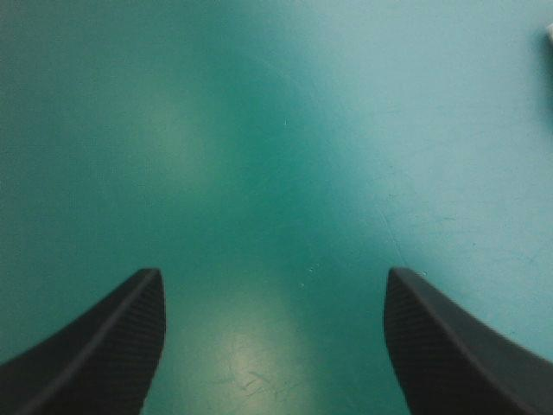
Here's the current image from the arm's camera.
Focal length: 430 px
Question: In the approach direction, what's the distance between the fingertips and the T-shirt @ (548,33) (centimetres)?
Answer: 23.9

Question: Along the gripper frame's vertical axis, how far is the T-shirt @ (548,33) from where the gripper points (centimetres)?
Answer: up: 6.5

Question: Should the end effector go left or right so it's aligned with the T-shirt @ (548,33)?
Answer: right

